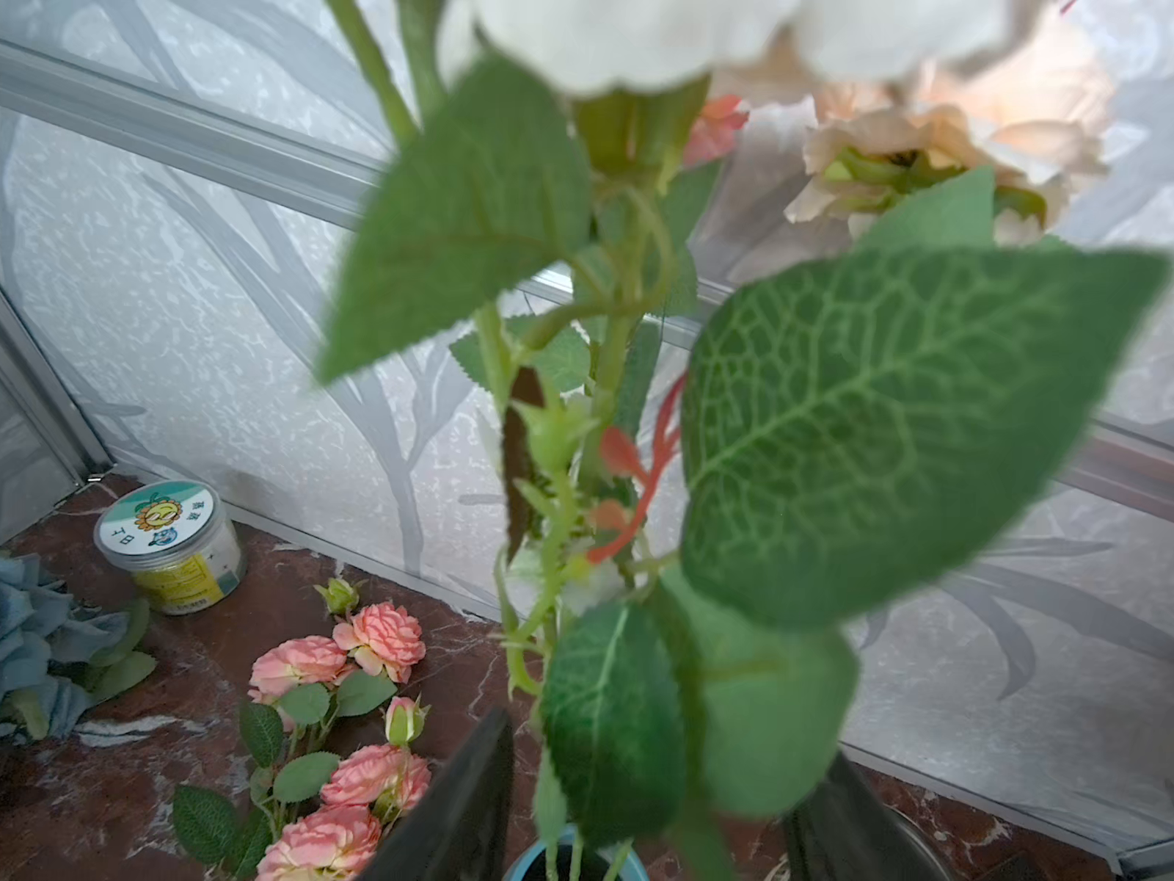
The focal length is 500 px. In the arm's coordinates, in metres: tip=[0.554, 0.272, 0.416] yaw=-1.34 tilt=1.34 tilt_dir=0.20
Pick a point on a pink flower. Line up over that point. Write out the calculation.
Pink flower: at (378, 634)
Spot straight below the gripper: below the image
Gap right in the image ~ -0.179 m
Gap up in the image ~ 0.189 m
Image right, in the arm's axes = (cos(yaw), sin(yaw)) = (cos(-1.34), sin(-1.34)) = (0.229, -0.973)
Image up, in the arm's axes = (-sin(yaw), cos(yaw)) = (0.973, 0.229)
Move = gap right * image right + gap up * image up = -0.179 * (0.229, -0.973) + 0.189 * (0.973, 0.229) = (0.143, 0.217) m
Goal = tip + move = (0.554, 0.272) + (0.143, 0.217) = (0.697, 0.489) m
Distance to move = sqrt(0.143**2 + 0.217**2) = 0.260 m
Lined up to begin with (within 0.02 m)? 0.260 >= 0.02, so no
